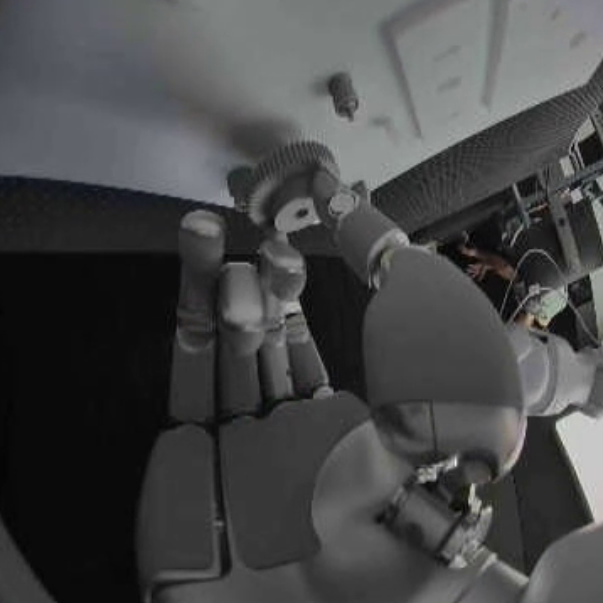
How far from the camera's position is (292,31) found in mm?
67

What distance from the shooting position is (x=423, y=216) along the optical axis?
0.480m

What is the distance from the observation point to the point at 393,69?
0.092 meters

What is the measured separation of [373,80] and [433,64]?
0.036m

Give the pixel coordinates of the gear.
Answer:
(285, 179)

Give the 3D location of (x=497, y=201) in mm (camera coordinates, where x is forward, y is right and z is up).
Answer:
(897, 1076, 418)

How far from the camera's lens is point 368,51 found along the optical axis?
8.1 cm

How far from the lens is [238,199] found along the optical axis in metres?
0.150

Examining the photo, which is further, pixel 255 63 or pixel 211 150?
pixel 211 150

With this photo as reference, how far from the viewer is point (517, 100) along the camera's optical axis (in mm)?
109

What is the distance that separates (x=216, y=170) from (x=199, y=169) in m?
0.012

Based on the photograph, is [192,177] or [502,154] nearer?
[192,177]

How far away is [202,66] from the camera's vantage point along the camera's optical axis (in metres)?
0.072

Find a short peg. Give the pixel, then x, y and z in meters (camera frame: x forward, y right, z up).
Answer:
(342, 95), at (0.093, 0.019, 0.083)

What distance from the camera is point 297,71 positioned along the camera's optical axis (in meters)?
0.087

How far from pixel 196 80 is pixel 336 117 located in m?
0.086

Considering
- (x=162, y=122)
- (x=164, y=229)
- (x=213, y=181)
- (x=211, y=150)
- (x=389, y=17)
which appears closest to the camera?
(x=389, y=17)

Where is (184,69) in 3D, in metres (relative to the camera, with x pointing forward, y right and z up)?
(0.070, -0.053, 0.075)

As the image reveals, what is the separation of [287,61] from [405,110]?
0.096 metres
